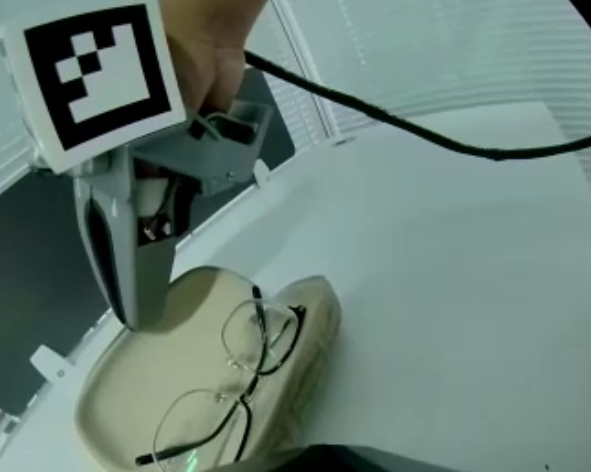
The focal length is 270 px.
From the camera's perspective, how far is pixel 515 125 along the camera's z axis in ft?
1.367

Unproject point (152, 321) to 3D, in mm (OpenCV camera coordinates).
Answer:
(-94, 51, 166)

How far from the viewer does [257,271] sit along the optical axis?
287 millimetres

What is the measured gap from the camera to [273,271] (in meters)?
0.271

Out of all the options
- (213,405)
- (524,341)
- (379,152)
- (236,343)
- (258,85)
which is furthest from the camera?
(258,85)

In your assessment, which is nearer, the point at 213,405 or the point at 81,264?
the point at 213,405

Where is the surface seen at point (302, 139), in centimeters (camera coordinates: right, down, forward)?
(1.8, -27.7, 81.2)

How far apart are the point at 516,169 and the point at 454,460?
300 millimetres

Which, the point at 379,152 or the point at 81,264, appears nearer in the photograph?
the point at 81,264

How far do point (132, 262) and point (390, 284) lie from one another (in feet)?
0.527

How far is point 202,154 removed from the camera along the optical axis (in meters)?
0.151

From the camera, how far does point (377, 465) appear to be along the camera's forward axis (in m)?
0.064

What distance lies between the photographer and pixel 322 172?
1.644 feet

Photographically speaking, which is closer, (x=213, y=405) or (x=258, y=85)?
(x=213, y=405)

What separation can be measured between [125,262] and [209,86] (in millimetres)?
108

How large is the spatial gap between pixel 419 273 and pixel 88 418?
24.4cm

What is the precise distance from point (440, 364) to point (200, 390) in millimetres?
145

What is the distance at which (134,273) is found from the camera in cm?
14.3

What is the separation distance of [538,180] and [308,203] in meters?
0.274

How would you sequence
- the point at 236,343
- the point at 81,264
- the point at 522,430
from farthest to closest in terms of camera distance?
the point at 81,264, the point at 236,343, the point at 522,430

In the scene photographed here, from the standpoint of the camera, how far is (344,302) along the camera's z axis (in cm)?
18.7

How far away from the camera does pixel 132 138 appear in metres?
0.115

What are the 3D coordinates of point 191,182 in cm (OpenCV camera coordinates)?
(-6.5, -3.5, 17.5)
